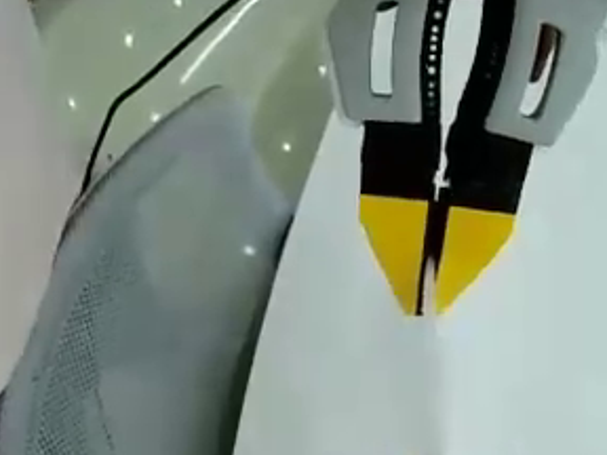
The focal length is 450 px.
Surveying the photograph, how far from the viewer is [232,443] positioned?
0.351 meters

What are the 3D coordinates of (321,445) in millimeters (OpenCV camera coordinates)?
(7, 174, 330)

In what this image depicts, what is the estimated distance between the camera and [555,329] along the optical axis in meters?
0.396

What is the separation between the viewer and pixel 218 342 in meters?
0.376

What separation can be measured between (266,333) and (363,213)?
27.2 centimetres

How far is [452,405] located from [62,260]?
13.02 inches

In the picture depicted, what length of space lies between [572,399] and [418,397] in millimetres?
162

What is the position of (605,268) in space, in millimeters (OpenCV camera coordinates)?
(360, 47, 444)

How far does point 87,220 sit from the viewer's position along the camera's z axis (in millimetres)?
283

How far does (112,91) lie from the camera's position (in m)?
1.956

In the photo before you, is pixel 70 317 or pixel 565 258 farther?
pixel 565 258

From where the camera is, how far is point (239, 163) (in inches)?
15.74

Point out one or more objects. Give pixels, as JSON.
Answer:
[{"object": "grey mesh chair", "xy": [114, 350]}, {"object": "bag", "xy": [433, 397]}]

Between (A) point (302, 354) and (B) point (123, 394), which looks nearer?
(B) point (123, 394)

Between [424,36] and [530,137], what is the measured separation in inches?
1.61

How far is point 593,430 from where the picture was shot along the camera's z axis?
33.2 cm

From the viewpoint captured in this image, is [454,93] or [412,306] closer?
[412,306]

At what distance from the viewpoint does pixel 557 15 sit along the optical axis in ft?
0.306
